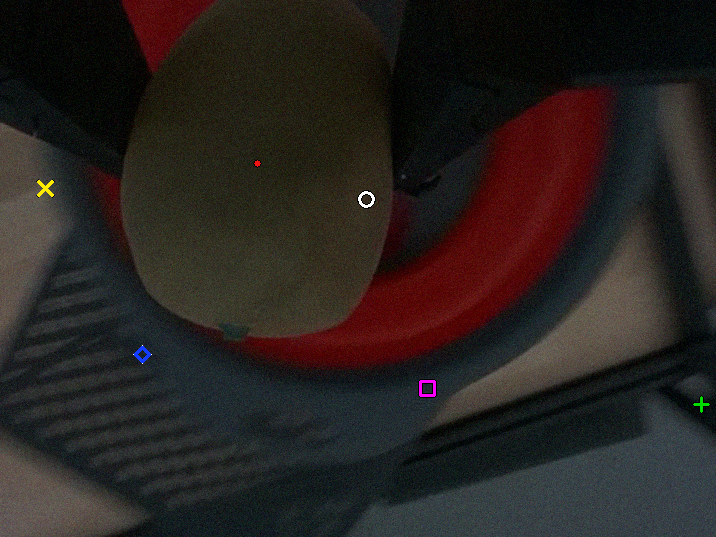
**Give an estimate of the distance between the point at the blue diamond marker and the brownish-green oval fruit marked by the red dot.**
8.2 inches

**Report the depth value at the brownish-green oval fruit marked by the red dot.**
2.9 inches

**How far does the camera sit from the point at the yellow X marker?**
14.1 inches

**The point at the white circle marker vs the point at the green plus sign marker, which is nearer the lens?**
The point at the white circle marker

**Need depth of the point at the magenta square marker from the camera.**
6.7 inches

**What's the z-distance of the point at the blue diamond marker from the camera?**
9.7 inches

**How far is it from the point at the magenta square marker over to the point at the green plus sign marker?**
13.0 inches

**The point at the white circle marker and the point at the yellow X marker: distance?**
14.8 inches

